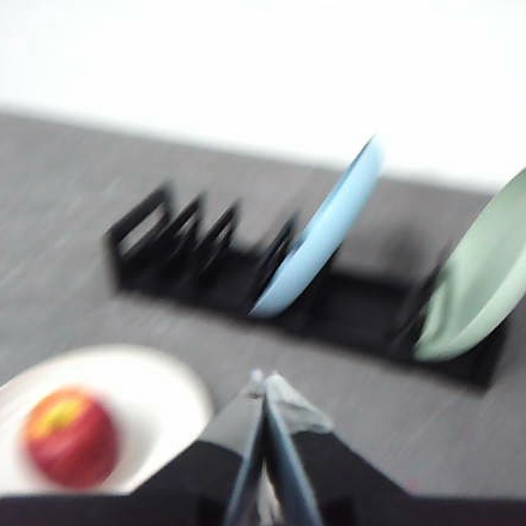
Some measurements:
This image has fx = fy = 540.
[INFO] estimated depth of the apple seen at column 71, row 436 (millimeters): 379
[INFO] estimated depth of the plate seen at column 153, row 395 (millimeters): 481
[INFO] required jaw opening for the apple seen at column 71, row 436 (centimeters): 7.4
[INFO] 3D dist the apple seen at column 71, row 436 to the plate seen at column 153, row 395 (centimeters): 10.8
